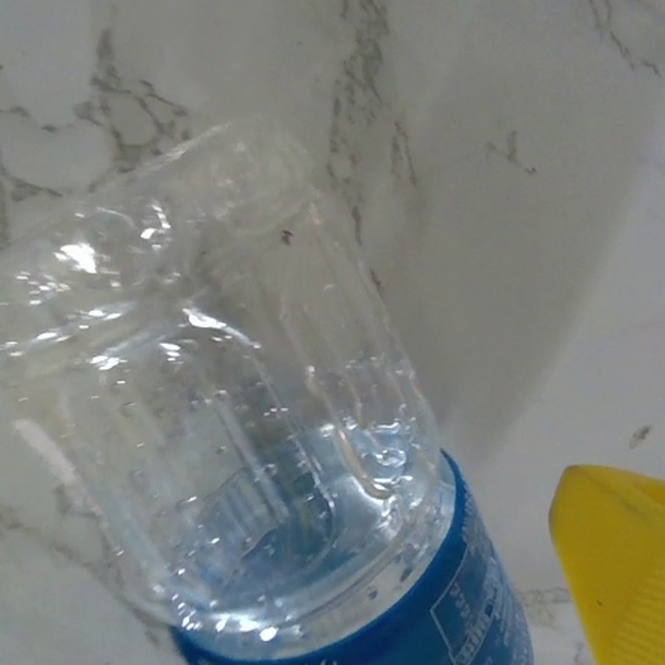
I need the approach-axis distance from the fingertips to the bottle at pixel (222, 430). (in centimetres) Tell me briefly.
Answer: About 4.1 cm, forward only.
Left/right offset of the bottle at pixel (222, 430) with respect to the end effector? (in centimetres) Tell me briefly.
Answer: Estimate: 0.8 cm to the left.
